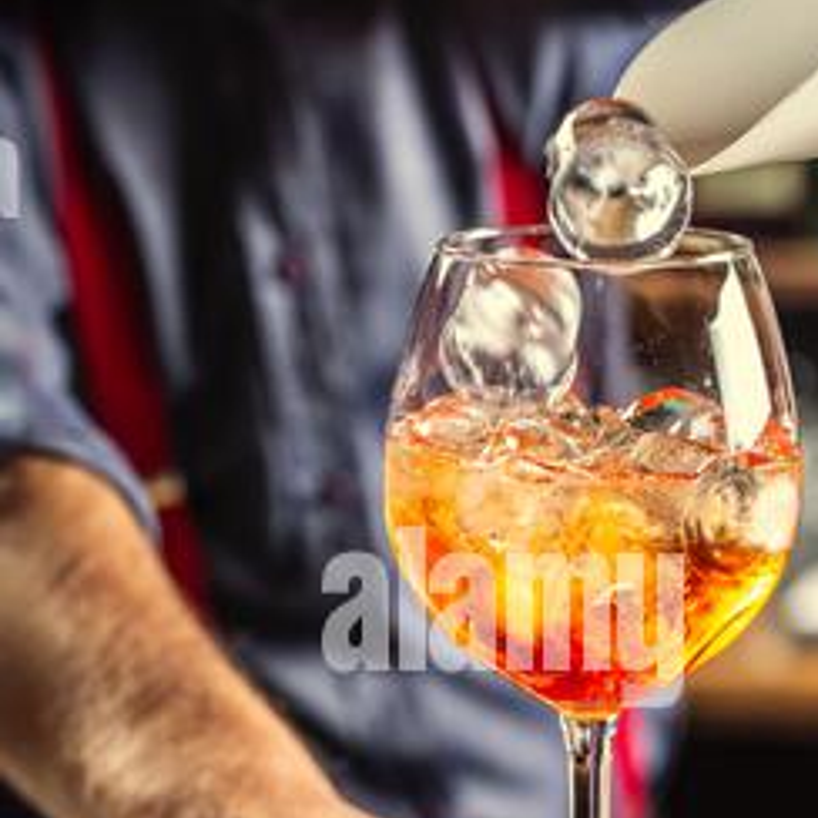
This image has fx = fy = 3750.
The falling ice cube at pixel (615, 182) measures 3.0 centimetres across.
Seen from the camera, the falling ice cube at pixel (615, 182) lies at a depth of 82.4 centimetres.
